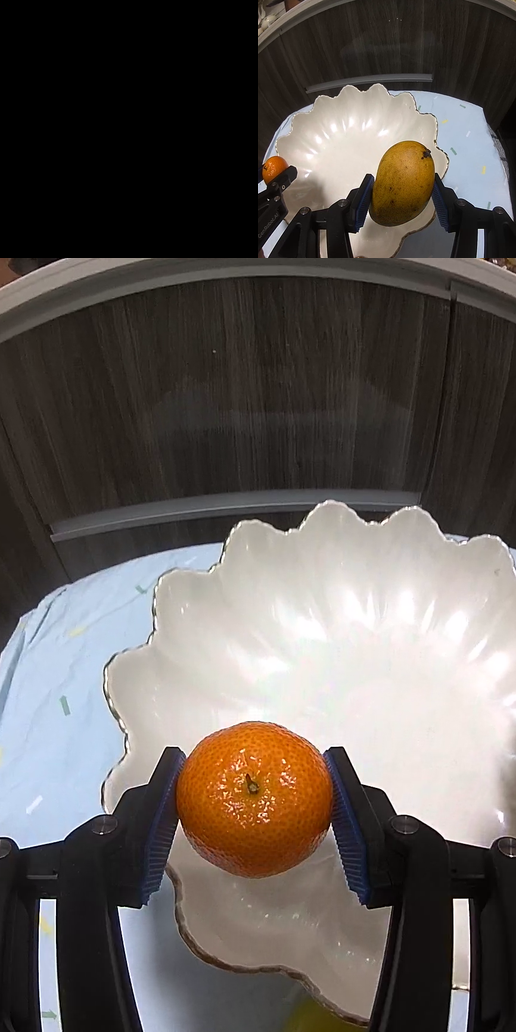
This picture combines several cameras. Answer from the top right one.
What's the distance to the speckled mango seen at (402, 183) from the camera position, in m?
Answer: about 0.087 m
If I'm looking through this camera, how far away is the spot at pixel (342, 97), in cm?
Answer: about 25.4 cm
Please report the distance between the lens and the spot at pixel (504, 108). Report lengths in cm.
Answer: about 46.3 cm
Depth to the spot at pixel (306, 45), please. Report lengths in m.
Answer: about 0.384 m
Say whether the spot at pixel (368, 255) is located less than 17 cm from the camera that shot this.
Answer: yes
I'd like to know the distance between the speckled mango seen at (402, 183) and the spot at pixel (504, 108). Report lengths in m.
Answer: about 0.675 m
